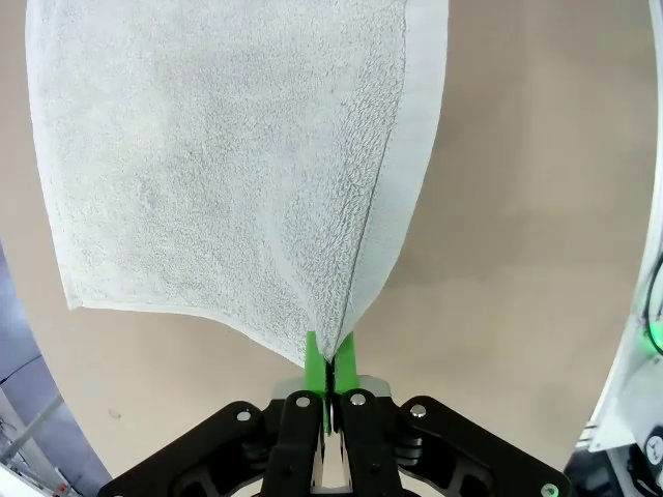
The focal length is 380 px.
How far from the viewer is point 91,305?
293 millimetres

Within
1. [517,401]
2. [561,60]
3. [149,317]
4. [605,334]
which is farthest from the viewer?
[149,317]

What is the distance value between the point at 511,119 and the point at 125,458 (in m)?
0.556

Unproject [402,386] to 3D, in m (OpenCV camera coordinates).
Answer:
(0.055, 0.100, 0.270)

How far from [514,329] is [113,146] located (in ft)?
1.035

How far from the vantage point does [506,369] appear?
251 mm

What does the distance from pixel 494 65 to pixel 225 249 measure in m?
0.207

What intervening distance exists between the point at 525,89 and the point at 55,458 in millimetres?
3881

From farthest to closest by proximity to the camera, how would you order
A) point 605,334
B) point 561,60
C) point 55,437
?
point 55,437
point 605,334
point 561,60

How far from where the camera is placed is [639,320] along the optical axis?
0.352 meters

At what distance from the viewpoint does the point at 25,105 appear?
0.237 meters

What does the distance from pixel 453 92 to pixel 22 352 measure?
105.60 inches

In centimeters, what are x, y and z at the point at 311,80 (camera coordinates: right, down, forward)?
(-1.1, -10.0, 19.8)

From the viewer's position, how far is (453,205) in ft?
0.708

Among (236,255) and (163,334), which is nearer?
(236,255)

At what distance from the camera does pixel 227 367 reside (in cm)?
29.3

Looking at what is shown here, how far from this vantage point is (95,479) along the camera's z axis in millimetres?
2300

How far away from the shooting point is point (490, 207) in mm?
212

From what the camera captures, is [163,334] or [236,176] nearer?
[236,176]

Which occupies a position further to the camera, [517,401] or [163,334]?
[163,334]

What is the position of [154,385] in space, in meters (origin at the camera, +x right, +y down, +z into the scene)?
(-0.170, 0.126, 0.322)

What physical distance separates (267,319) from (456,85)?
19.7 cm

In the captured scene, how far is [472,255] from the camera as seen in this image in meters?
0.225
